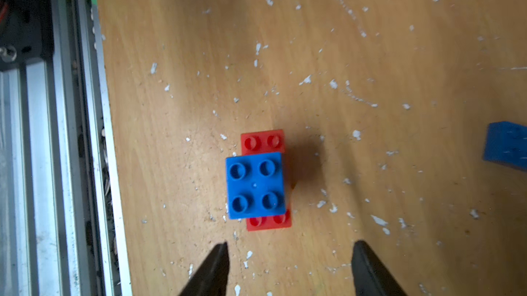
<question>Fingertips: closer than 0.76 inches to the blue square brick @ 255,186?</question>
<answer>no</answer>
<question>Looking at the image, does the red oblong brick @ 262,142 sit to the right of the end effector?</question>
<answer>no</answer>
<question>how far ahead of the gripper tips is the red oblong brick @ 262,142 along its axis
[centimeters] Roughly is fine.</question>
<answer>9</answer>
